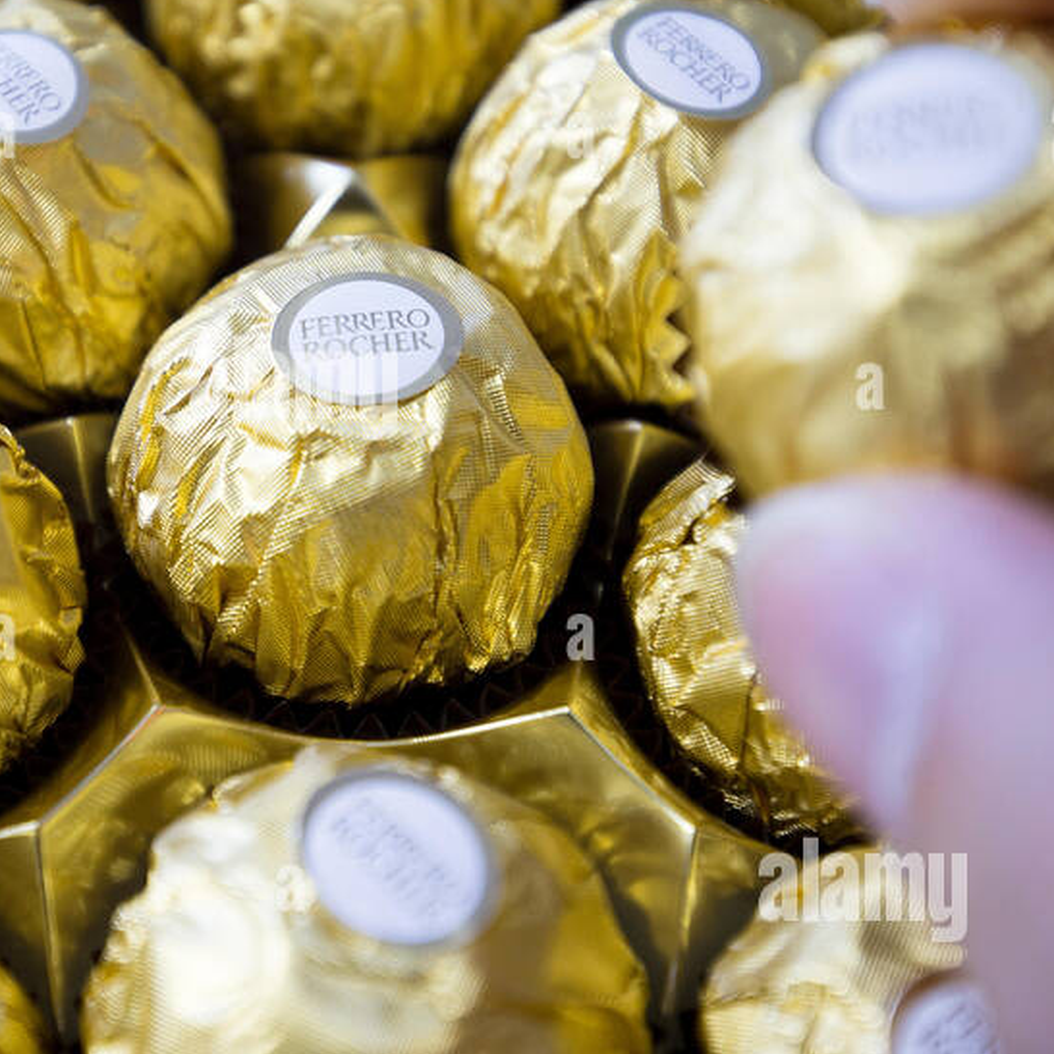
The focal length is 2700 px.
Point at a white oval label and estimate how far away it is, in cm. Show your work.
Position in the image: (931, 130)
Edges: (817, 147), (1049, 112)
Span in pixels = sqrt((1049 - 817)**2 + (147 - 112)**2) = 235 px
Physical span ~ 1.2 cm
Depth = focal length * physical span / span in pixels = 2700 * 1.2 / 235 = 13.8 cm
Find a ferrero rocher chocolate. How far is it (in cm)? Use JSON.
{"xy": [1010, 277], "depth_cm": 12.8}
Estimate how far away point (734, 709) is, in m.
0.182
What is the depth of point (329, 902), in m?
0.156
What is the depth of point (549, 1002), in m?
0.157
